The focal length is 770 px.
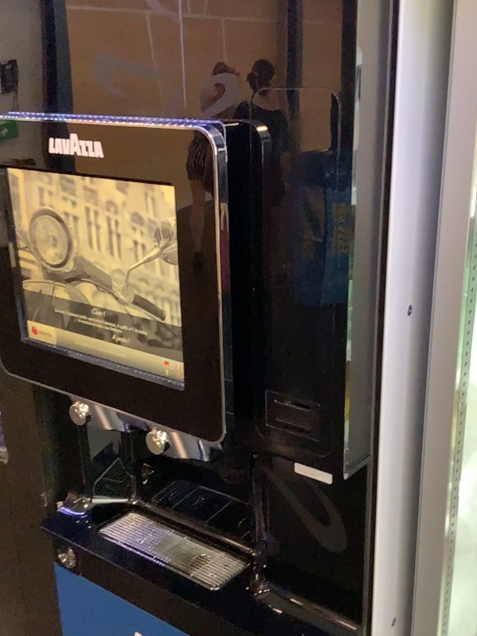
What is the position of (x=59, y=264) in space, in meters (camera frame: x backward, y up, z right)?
(-1.16, 0.08, -0.27)

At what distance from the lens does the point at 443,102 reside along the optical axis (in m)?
0.94

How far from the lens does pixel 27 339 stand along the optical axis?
1231mm

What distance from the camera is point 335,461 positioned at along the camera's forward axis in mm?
1004

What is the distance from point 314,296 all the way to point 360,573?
0.44m

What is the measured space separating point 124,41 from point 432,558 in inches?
32.9

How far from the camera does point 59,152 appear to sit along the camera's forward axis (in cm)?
105

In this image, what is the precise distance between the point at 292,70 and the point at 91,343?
0.52 metres

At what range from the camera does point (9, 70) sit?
1169mm

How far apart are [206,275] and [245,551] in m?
0.54

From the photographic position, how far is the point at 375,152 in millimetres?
901

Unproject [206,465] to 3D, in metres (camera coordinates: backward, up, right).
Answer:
(-1.17, -0.23, -0.05)

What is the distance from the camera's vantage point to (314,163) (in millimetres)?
878

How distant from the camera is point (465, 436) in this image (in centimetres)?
115

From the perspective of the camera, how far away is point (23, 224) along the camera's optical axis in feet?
3.87

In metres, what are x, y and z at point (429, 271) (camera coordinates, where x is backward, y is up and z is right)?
(-1.02, 0.06, 0.25)

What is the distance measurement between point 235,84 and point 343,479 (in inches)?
21.2
